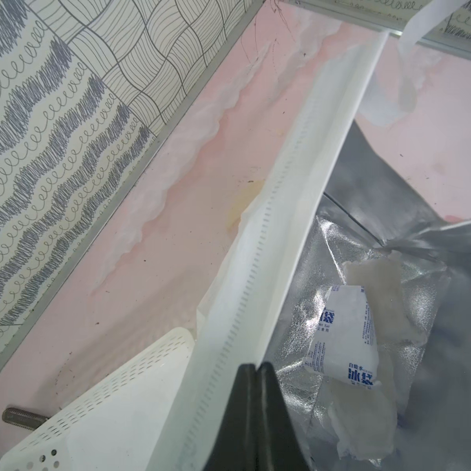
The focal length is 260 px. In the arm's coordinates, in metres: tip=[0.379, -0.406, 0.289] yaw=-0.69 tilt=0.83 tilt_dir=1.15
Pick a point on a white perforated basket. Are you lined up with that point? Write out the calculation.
White perforated basket: pixel (103, 434)
Going straight down, the gripper lands at: (313, 338)
Error right in the picture: about -0.305 m
Error up in the picture: about -0.122 m
Picture right, in the arm's axes = (cos(yaw), sin(yaw)) = (cos(-0.69), sin(-0.69)) = (0.771, -0.637)
Picture up, in the arm's axes = (-sin(yaw), cos(yaw)) = (0.637, 0.771)
Move = error right * picture right + error up * picture up = -0.305 * (0.771, -0.637) + (-0.122) * (0.637, 0.771) = (-0.313, 0.100) m
Goal = tip + move = (0.379, -0.406) + (-0.313, 0.100) = (0.066, -0.306) m
Length of the move = sqrt((-0.313)^2 + 0.100^2) = 0.329 m
Lined up (within 0.02 m)? 0.329 >= 0.02, so no
